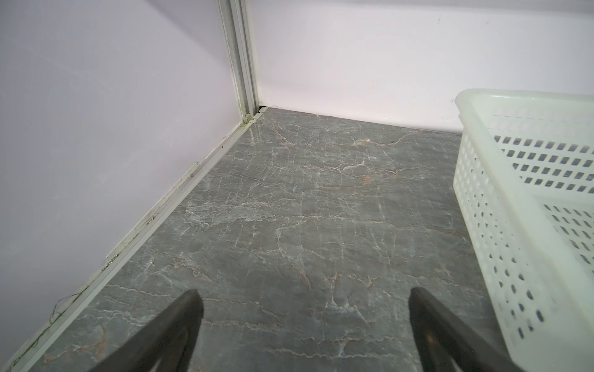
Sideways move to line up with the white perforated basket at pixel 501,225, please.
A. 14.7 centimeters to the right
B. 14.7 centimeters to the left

A

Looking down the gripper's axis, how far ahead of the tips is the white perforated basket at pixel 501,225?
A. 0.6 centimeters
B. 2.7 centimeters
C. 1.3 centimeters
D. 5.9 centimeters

D

